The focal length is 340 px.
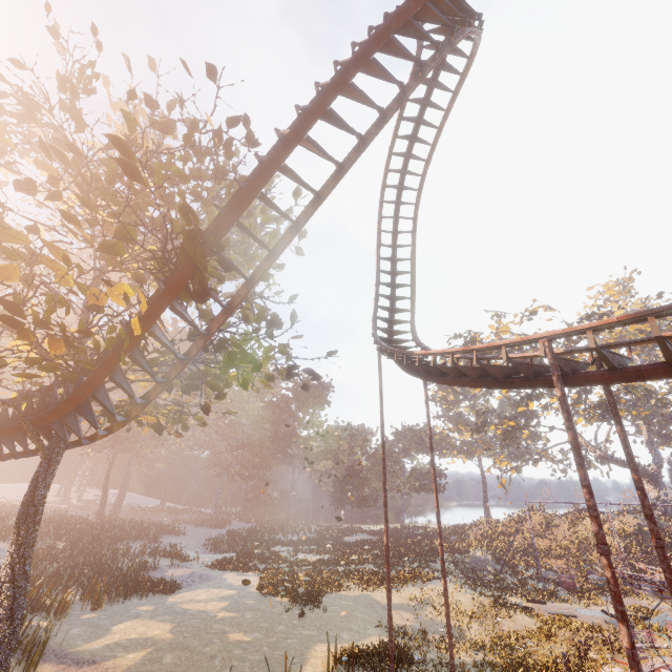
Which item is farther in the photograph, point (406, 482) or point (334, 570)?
point (406, 482)

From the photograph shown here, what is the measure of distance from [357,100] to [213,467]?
81.4m

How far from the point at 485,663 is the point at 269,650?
26.7 ft

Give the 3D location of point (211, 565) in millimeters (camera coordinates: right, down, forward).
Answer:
(-9605, 17710, 25938)

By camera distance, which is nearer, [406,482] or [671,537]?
[671,537]

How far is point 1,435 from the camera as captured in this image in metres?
11.5

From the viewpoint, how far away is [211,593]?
1962cm

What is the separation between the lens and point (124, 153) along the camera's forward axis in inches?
252

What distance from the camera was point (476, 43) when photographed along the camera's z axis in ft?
39.6

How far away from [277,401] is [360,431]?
23132 millimetres

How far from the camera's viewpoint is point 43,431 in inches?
435

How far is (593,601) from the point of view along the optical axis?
73.8 ft

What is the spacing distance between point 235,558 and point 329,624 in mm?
16157

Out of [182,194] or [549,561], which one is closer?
[182,194]

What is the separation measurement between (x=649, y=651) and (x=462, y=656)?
29.8 feet

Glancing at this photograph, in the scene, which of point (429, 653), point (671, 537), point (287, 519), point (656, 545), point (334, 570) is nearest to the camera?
point (656, 545)

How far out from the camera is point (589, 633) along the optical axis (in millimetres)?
16969

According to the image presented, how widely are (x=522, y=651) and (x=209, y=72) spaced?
83.6 feet

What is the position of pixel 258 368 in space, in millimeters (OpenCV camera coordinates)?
(-2729, 1133, 11883)

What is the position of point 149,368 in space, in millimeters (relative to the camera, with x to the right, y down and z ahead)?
(-5018, 862, 9047)

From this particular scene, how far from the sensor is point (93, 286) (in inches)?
512

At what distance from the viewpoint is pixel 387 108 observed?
29.0ft

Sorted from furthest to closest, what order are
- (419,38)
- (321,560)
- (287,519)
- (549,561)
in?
(287,519)
(549,561)
(321,560)
(419,38)
